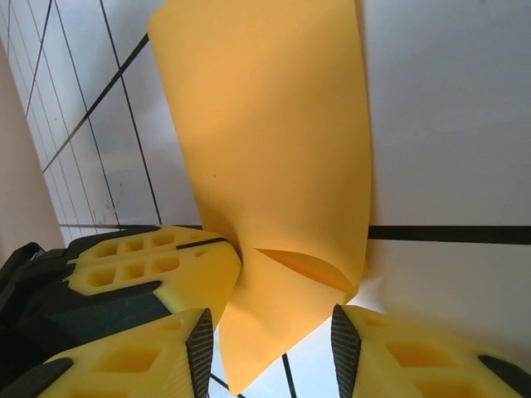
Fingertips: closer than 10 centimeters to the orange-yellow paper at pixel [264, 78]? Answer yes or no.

Yes.

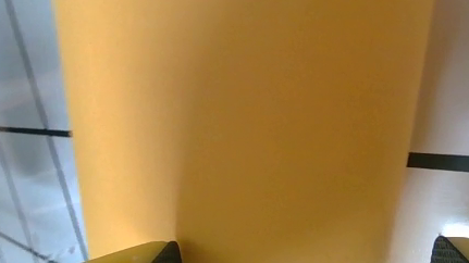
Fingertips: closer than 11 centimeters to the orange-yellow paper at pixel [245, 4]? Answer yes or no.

Yes.

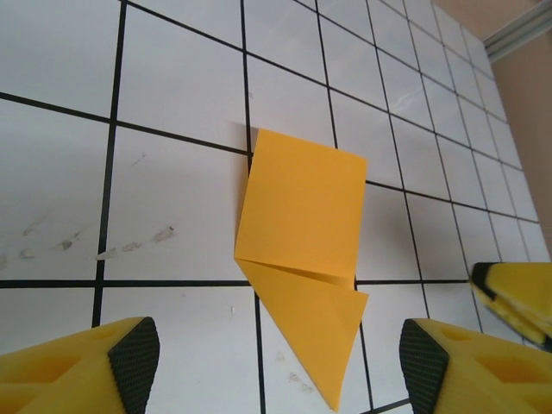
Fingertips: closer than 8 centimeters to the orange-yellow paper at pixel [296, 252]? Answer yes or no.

No.

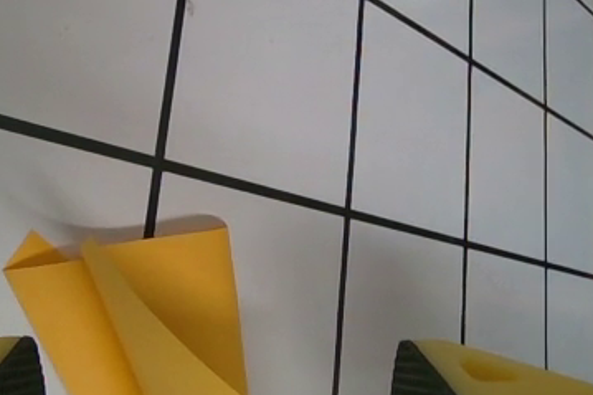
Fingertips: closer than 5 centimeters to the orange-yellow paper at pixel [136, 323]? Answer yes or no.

No.

